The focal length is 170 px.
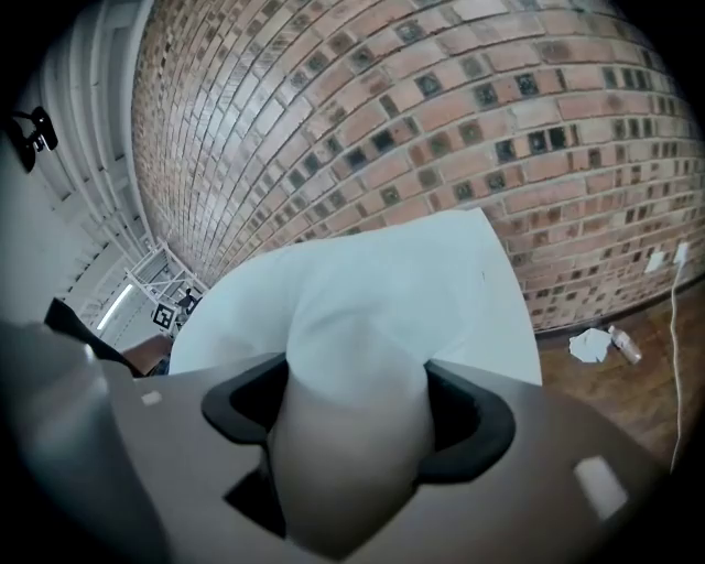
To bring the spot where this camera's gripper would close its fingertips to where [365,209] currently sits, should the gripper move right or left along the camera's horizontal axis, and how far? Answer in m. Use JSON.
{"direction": "right", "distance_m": 0.039}

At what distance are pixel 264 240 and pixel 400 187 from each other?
24.51 inches

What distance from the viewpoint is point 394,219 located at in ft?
1.441

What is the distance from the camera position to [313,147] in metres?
0.354

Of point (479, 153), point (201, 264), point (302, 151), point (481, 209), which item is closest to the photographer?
point (479, 153)

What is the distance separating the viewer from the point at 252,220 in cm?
63.2

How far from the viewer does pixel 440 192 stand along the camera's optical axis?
342 millimetres

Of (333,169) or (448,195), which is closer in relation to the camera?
(448,195)

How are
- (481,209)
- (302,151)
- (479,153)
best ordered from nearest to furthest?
(479,153)
(481,209)
(302,151)

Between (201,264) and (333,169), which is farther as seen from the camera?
(201,264)

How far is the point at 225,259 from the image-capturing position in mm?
1005

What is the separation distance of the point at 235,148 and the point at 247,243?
18.97 inches

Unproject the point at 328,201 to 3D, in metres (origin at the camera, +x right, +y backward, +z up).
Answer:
(-0.074, -0.462, 0.224)

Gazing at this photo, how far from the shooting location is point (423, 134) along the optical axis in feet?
0.874

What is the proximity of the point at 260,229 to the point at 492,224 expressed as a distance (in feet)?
2.713

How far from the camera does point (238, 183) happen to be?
0.505 m

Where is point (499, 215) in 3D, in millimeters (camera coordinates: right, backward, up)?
(357, -316, 151)

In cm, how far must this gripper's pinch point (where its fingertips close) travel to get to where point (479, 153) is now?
43.3

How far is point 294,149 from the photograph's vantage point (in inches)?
14.55

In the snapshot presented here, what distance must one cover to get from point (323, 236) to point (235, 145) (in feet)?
1.455

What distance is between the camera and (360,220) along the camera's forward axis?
1.571ft

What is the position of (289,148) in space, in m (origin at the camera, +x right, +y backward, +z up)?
(-0.177, -0.371, 0.353)

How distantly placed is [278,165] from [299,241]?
29.1cm

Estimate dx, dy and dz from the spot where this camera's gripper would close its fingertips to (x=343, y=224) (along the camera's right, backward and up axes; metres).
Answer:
(-0.027, -0.402, 0.220)

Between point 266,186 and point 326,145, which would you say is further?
point 266,186

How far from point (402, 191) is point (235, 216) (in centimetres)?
72.5
